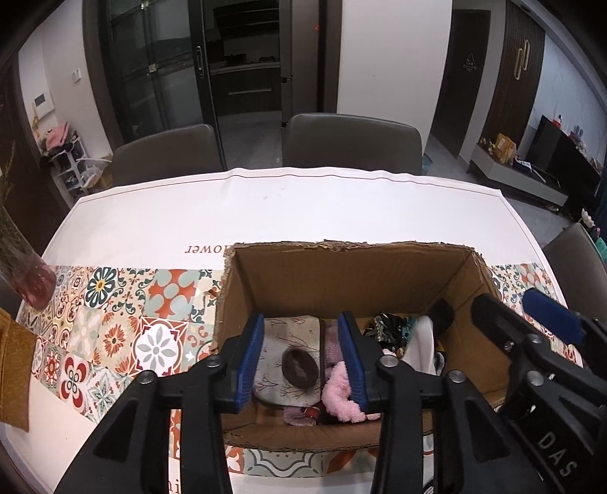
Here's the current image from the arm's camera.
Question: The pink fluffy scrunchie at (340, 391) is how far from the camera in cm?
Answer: 20.2 cm.

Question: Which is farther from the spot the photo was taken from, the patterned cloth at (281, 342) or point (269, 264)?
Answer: The patterned cloth at (281, 342).

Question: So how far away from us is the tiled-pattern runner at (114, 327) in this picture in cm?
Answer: 28.6 cm.

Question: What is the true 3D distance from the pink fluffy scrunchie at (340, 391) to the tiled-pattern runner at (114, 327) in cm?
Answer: 36.1 cm.

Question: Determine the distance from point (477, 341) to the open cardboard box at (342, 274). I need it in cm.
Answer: 16.0 cm.

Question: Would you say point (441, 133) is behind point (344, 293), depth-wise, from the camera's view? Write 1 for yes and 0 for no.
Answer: 1

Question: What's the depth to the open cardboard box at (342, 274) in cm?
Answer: 21.3 cm.

